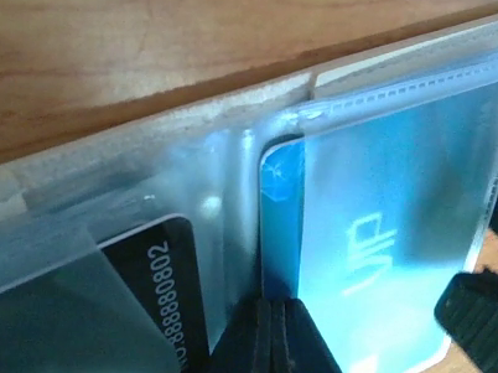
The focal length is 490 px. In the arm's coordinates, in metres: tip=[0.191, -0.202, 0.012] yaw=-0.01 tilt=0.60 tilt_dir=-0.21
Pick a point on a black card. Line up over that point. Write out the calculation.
Black card: pixel (154, 260)
Spot straight below the gripper: (254, 312)
Offset right in the picture: about -0.021 m
Offset up in the picture: about 0.036 m
Picture right, in the arm's axes = (cos(yaw), sin(yaw)) = (cos(-0.01), sin(-0.01)) = (1.000, -0.010)
Picture up, in the arm's axes = (-sin(yaw), cos(yaw)) = (0.010, 1.000)
Move = offset right * picture right + offset up * picture up = -0.021 * (1.000, -0.010) + 0.036 * (0.010, 1.000) = (-0.021, 0.036) m
New position = tip + move = (0.191, -0.202) + (-0.021, 0.036) = (0.170, -0.166) m
Length of the move = sqrt((-0.021)^2 + 0.036^2) = 0.042 m
Lined up to begin with (within 0.02 m)? 0.042 >= 0.02, so no
